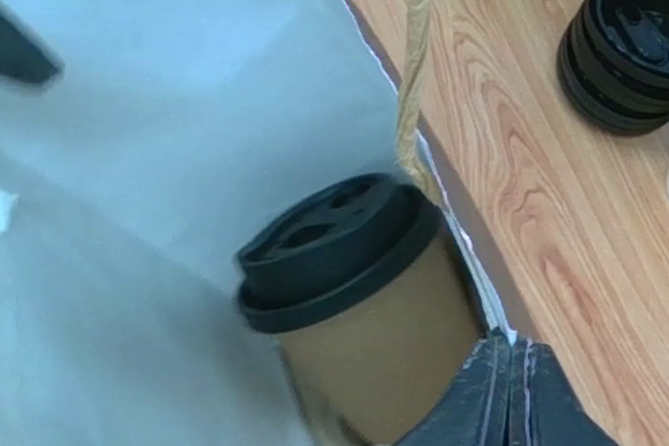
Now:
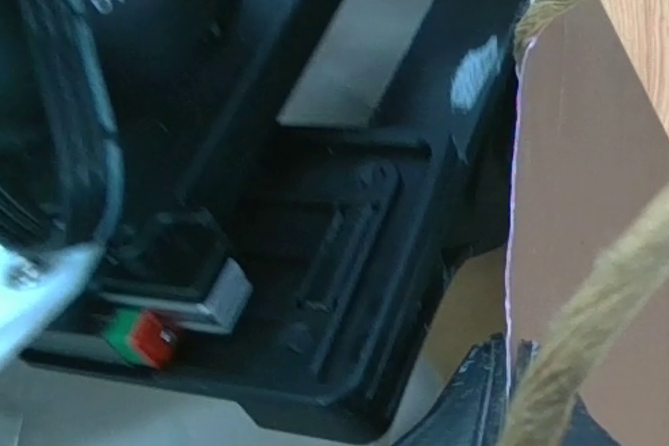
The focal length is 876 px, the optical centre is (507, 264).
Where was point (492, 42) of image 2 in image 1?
moved
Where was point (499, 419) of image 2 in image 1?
on the gripper
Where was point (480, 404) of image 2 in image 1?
on the gripper
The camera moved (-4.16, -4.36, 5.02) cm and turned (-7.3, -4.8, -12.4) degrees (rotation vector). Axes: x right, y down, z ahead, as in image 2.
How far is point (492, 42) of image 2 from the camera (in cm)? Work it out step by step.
Same point in image 1: it moved, so can't triangulate
Estimated depth: about 16.1 cm
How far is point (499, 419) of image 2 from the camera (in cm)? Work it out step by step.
Same point in image 1: it moves with the camera, so can't triangulate
Estimated depth: about 10.5 cm
